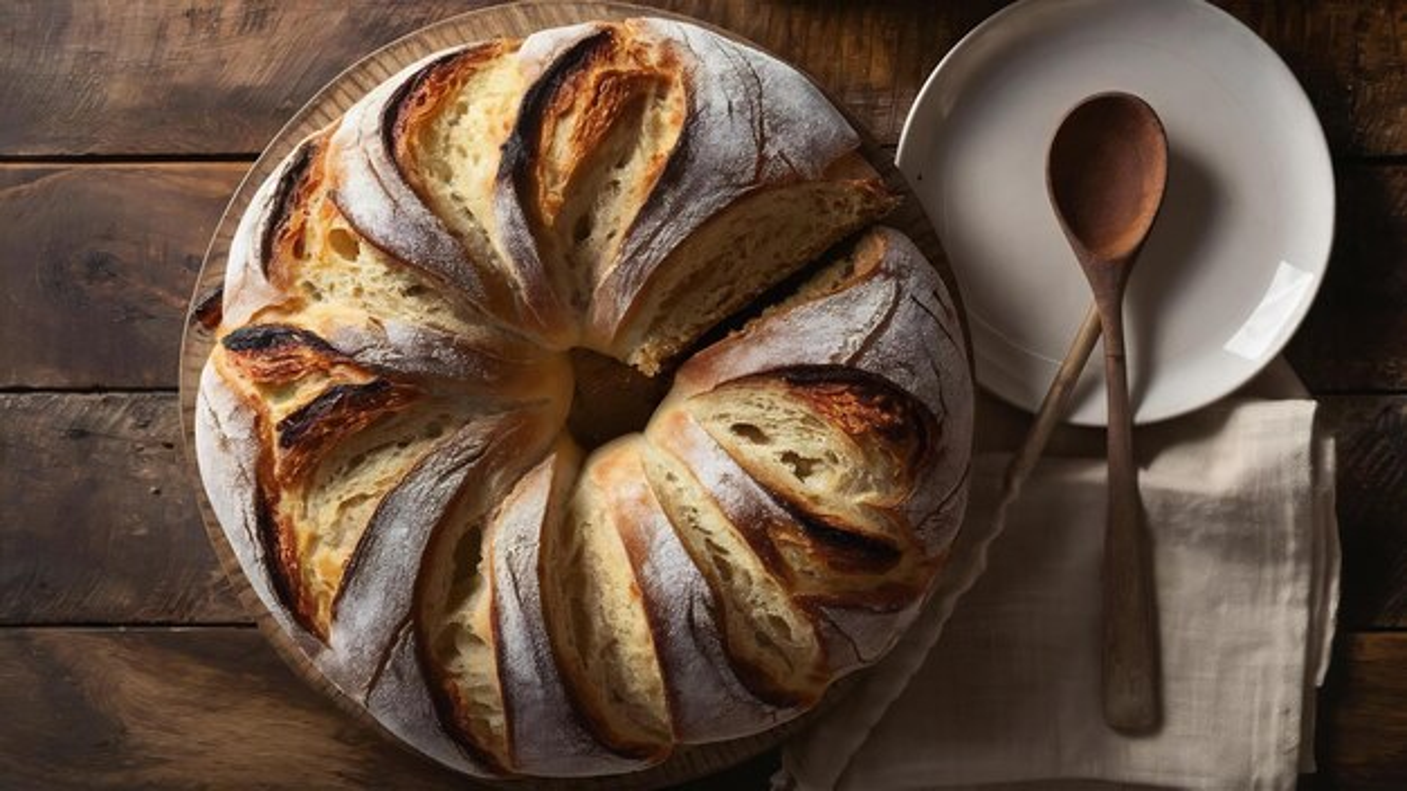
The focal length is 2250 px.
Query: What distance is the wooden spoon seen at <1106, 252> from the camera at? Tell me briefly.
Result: Roughly 97.5 centimetres.
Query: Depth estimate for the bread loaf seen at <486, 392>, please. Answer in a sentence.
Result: It's 88.2 centimetres away.
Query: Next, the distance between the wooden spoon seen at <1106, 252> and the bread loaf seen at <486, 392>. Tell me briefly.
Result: Best guess: 28.2 centimetres.
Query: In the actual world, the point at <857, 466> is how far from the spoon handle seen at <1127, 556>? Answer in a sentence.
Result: It comes to 16.2 centimetres.
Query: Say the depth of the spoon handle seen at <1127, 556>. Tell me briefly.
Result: Somewhere near 97.6 centimetres.
